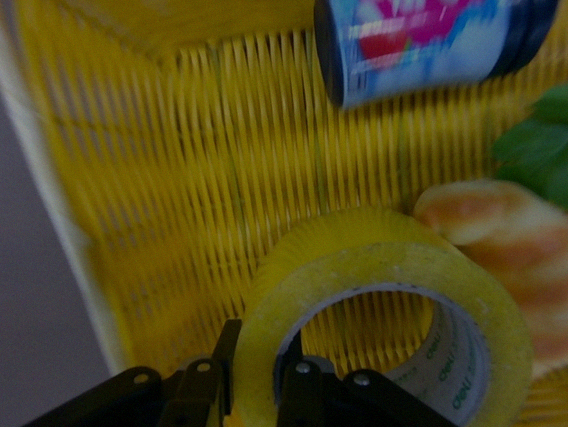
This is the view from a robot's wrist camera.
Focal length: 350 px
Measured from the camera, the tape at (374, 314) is 19.8 centimetres away.
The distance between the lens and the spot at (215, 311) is 20.1 centimetres.
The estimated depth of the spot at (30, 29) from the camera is 12.2 centimetres.
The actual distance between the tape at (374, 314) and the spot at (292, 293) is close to 9.8 centimetres.
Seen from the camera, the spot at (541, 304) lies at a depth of 15.5 centimetres.
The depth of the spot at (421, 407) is 9.6 centimetres.
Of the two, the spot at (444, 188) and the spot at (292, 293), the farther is the spot at (444, 188).
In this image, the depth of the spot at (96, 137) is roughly 14.4 centimetres.
